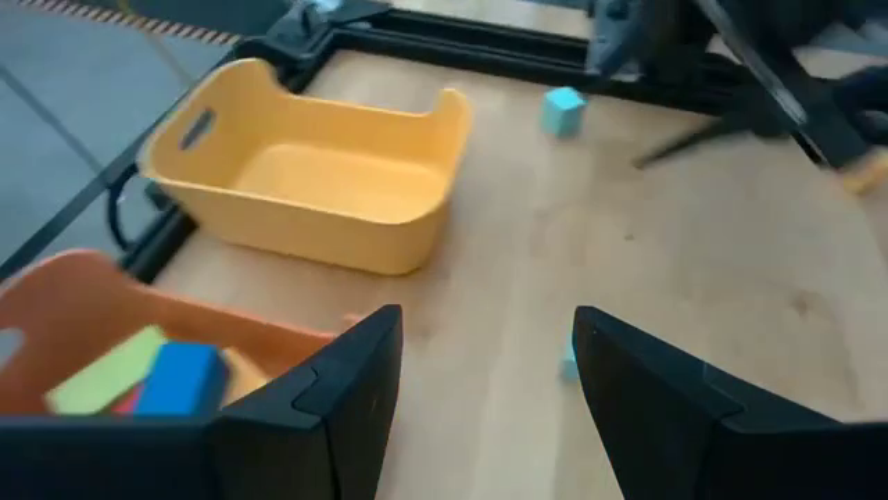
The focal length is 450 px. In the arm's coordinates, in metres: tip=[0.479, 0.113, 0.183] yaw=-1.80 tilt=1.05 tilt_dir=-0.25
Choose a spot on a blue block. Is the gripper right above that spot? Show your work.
Blue block: pixel (181, 378)
Where the gripper would land: below the image
Offset right in the image ≈ -0.140 m
Offset up in the image ≈ 0.040 m
Image right, in the arm's axes = (cos(yaw), sin(yaw)) = (cos(-1.80), sin(-1.80)) = (-0.227, -0.974)
Image up, in the arm's axes = (-sin(yaw), cos(yaw)) = (0.974, -0.227)
Move = offset right * image right + offset up * image up = -0.140 * (-0.227, -0.974) + 0.040 * (0.974, -0.227) = (0.071, 0.127) m
New position = tip + move = (0.479, 0.113) + (0.071, 0.127) = (0.550, 0.240) m
Distance to move = sqrt(0.071^2 + 0.127^2) = 0.145 m
Lined up (within 0.02 m)? 0.145 >= 0.02, so no
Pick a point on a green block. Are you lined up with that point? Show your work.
Green block: pixel (107, 371)
Where the gripper would land: below the image
Offset right in the image ≈ -0.199 m
Offset up in the image ≈ 0.056 m
Image right, in the arm's axes = (cos(yaw), sin(yaw)) = (cos(-1.80), sin(-1.80)) = (-0.227, -0.974)
Image up, in the arm's axes = (-sin(yaw), cos(yaw)) = (0.974, -0.227)
Move = offset right * image right + offset up * image up = -0.199 * (-0.227, -0.974) + 0.056 * (0.974, -0.227) = (0.100, 0.181) m
New position = tip + move = (0.479, 0.113) + (0.100, 0.181) = (0.579, 0.294) m
Distance to move = sqrt(0.100^2 + 0.181^2) = 0.207 m
Lined up (within 0.02 m)? 0.207 >= 0.02, so no
